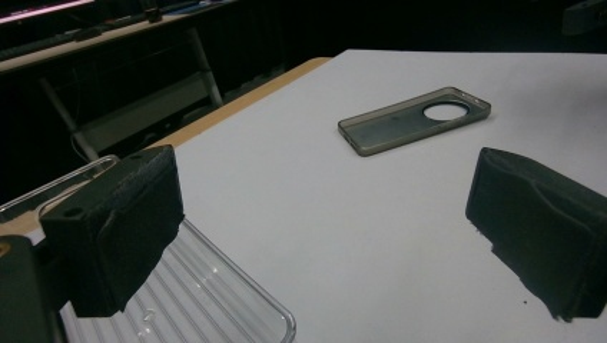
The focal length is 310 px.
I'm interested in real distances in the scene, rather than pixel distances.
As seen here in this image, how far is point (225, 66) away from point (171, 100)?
773 millimetres

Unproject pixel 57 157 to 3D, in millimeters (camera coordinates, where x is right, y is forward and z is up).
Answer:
(-1399, 1758, 80)

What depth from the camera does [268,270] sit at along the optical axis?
0.238 m

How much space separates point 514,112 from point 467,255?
234 mm

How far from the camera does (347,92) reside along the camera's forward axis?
1.633ft

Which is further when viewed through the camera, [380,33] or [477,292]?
[380,33]

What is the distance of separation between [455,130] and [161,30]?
1105mm

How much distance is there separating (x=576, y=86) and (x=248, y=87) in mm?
2340

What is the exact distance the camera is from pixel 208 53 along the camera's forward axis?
88.69 inches

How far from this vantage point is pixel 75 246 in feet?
0.198

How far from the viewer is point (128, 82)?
6.086 feet

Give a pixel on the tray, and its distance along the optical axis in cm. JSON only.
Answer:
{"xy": [208, 300], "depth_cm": 22.4}

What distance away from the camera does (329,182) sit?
315 millimetres

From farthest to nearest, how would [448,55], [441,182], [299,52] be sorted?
[299,52] > [448,55] > [441,182]

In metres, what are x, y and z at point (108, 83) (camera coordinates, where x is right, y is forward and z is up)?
(-1.111, 1.758, 0.504)

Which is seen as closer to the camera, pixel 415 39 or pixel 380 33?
pixel 415 39

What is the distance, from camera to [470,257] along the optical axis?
21.6 centimetres

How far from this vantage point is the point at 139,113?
1.649 m
